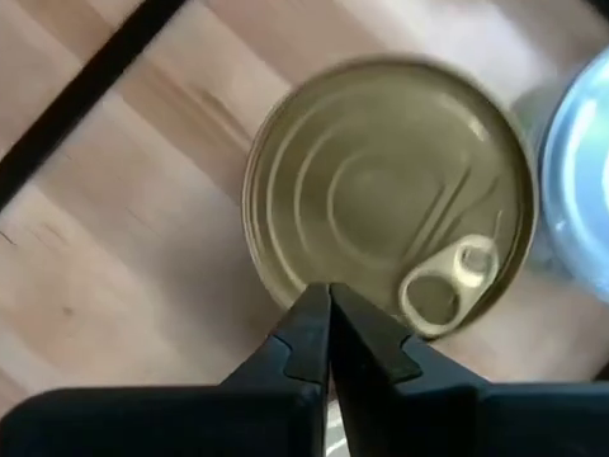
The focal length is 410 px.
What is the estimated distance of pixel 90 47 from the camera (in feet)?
0.47

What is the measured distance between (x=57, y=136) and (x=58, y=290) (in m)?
0.06

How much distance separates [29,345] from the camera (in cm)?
14.8

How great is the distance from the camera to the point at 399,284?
0.12 meters

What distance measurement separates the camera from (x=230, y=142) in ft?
0.49

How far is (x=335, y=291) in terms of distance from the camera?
0.325 feet

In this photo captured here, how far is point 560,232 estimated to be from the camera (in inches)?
5.03

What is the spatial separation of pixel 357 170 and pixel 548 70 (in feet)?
0.30

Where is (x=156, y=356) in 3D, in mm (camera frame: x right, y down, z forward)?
(-56, 48, 152)

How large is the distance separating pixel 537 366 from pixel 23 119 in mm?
214

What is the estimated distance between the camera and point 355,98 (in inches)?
4.71

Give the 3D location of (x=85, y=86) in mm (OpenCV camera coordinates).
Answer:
(-78, -50, 143)

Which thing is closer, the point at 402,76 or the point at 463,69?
the point at 402,76

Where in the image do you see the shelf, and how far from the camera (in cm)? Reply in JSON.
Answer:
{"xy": [33, 166], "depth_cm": 14.3}

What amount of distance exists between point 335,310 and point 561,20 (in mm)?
146

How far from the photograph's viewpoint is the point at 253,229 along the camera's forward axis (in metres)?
0.12

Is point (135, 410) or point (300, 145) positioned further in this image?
point (300, 145)

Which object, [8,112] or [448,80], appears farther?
[8,112]
